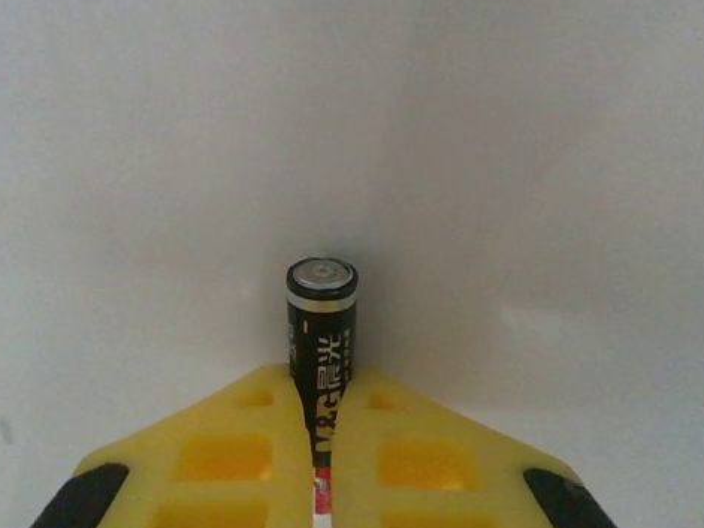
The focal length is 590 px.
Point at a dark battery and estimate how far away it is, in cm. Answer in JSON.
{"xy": [322, 284], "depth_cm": 8.2}
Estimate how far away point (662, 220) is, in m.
0.077
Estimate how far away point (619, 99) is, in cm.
7.3
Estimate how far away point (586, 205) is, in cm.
7.8
